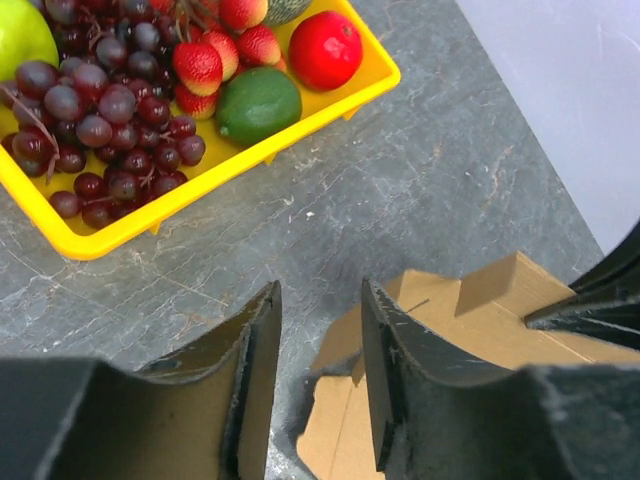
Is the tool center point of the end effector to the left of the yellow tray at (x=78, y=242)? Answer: no
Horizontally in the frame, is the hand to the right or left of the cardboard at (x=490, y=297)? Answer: left
